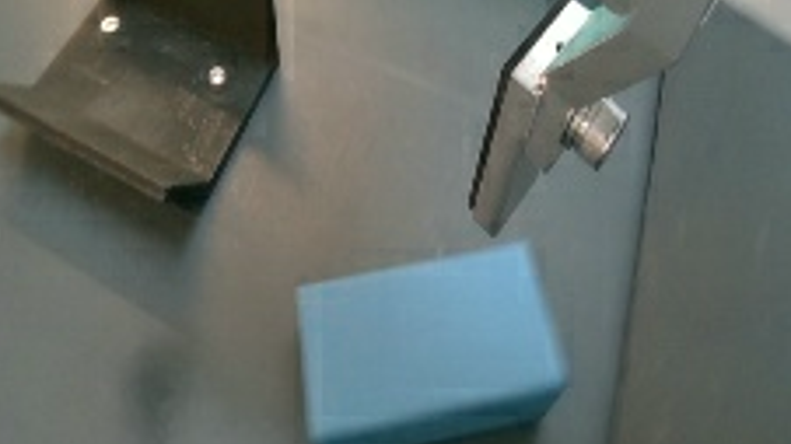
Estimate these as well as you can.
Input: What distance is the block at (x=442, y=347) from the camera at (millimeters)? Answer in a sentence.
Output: From where the picture was taken, the block at (x=442, y=347) is about 217 mm away.
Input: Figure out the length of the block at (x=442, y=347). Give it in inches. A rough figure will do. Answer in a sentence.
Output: The longest side of the block at (x=442, y=347) is approximately 4 in.
